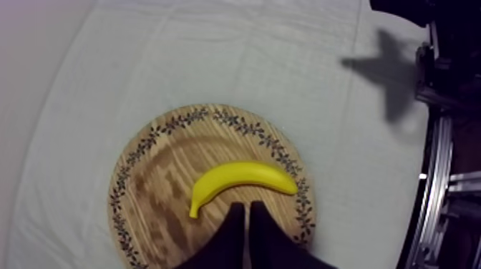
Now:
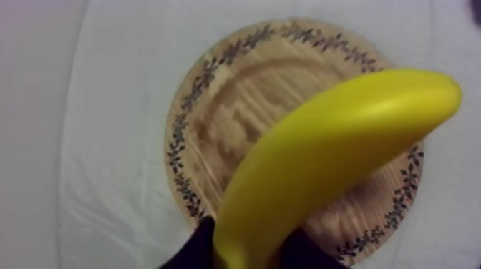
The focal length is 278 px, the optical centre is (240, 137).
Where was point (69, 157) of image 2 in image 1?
[29, 180]
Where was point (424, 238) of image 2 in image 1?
out of view
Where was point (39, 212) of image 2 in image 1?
out of view
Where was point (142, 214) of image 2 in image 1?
[83, 243]
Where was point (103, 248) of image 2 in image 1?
[44, 266]
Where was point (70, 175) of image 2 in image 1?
[27, 197]
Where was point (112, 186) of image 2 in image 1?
[62, 214]
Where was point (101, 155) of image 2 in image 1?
[57, 186]
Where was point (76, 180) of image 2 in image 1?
[32, 202]
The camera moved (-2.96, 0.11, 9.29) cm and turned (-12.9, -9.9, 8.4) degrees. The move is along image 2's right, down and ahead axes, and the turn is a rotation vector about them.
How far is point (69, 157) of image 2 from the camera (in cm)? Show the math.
Same point in image 1: (29, 180)
Lens distortion: too large to triangulate
Depth ≈ 43.6 cm
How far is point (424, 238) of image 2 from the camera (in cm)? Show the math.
Same point in image 1: out of view, so can't triangulate
Depth ≈ 27.6 cm
